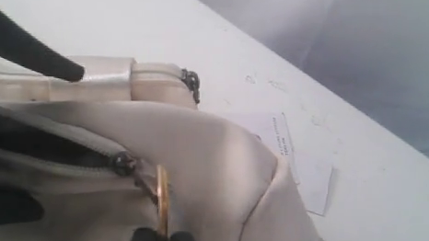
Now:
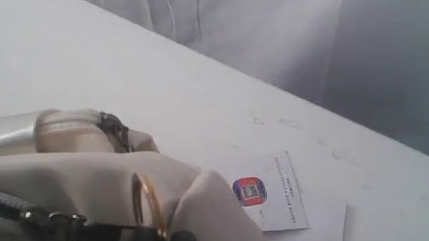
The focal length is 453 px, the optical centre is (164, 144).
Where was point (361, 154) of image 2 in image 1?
[348, 123]
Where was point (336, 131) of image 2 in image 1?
[328, 98]
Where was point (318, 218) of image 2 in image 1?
[307, 176]
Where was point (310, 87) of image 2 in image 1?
[297, 53]
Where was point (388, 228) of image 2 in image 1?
[364, 190]
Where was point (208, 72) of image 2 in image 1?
[213, 26]
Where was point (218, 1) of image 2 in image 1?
out of view
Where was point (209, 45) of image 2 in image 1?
out of view
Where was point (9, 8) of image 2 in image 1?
out of view
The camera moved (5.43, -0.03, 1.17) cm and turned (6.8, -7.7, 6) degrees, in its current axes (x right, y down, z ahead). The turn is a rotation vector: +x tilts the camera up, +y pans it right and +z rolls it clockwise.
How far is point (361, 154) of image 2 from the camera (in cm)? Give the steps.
Same point in image 1: (348, 123)
Lens distortion: small
With the camera's turn undone = (348, 123) rotated by (-6.8, 7.7, -6) degrees = (423, 153)
Parallax in x = 423 - 361 = 62 px
Pixels from centre = 423 - 164 = 259 px
Depth = (focal length × move right - pixels from centre × move ahead) / parallax = (453 × 5.43 - 259 × 1.17) / 62 = (2459.79 - 303.03) / 62 = 2156.76 / 62 = 34.8 cm
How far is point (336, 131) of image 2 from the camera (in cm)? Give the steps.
Same point in image 1: (328, 98)
Lens distortion: small
With the camera's turn undone = (328, 98) rotated by (-6.8, 7.7, -6) degrees = (396, 130)
Parallax in x = 396 - 336 = 60 px
Pixels from centre = 396 - 164 = 232 px
Depth = (focal length × move right - pixels from centre × move ahead) / parallax = (453 × 5.43 - 232 × 1.17) / 60 = (2459.79 - 271.44) / 60 = 2188.35 / 60 = 36.5 cm
